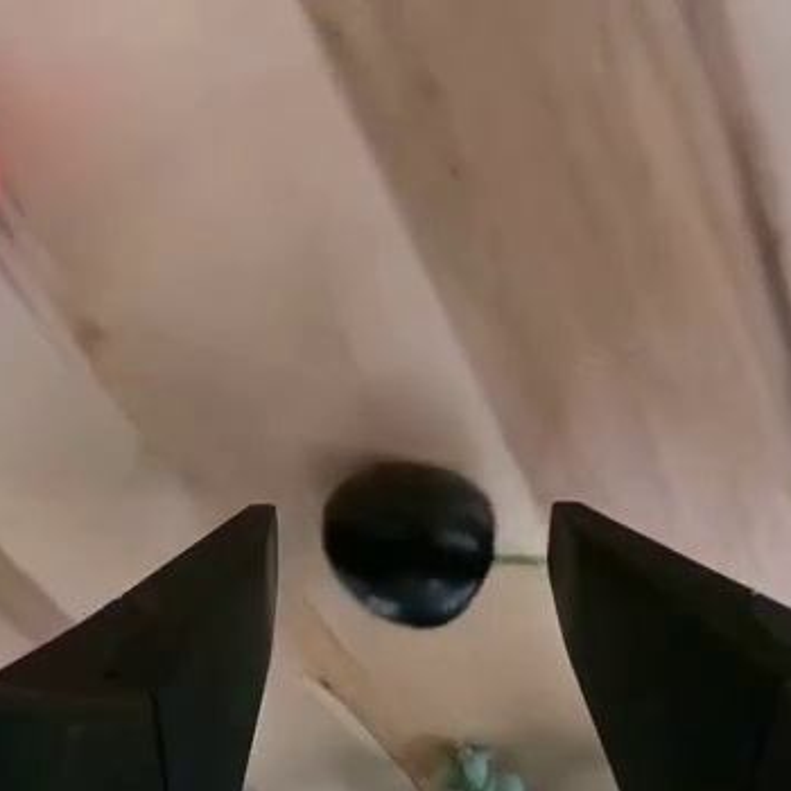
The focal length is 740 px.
The black ball, left or right of the fingertips, and how much? Report lengths in meters.
Answer: Left by 0.002 m
